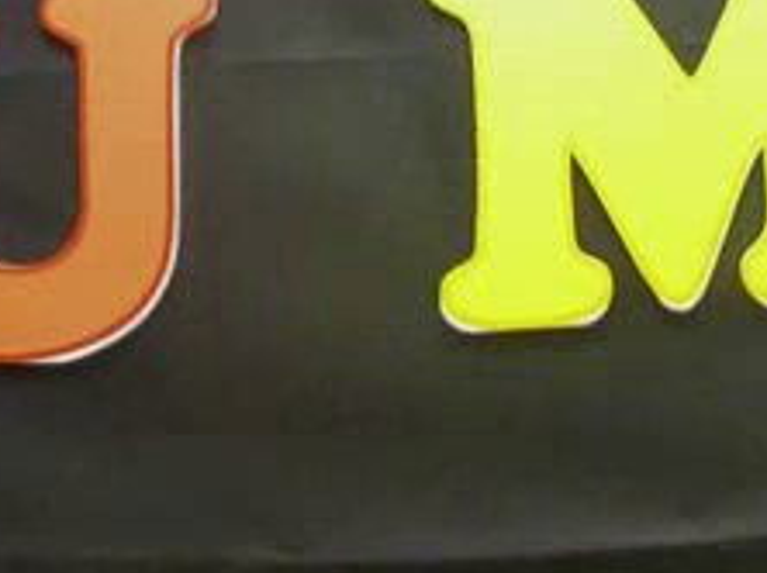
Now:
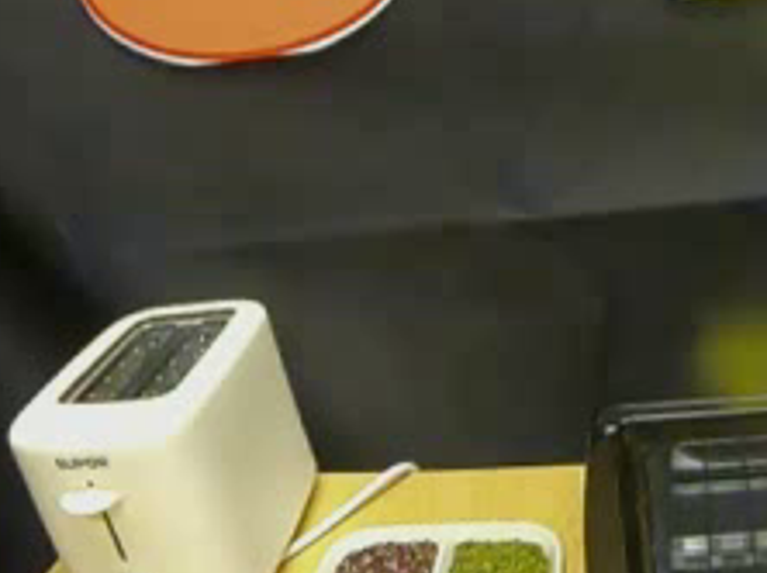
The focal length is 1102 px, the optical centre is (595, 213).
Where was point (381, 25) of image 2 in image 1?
[137, 341]
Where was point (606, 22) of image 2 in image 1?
[383, 355]
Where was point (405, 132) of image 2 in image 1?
[148, 458]
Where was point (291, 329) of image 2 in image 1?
out of view
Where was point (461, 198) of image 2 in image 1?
[205, 536]
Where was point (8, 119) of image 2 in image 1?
out of view
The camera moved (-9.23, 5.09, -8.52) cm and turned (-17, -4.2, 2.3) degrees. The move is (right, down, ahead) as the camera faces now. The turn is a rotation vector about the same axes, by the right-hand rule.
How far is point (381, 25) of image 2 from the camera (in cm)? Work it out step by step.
Same point in image 1: (137, 341)
Lens distortion: too large to triangulate
Estimated depth ≈ 73.3 cm
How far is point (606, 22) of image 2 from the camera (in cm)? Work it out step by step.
Same point in image 1: (383, 355)
Lens distortion: too large to triangulate
Estimated depth ≈ 73.8 cm
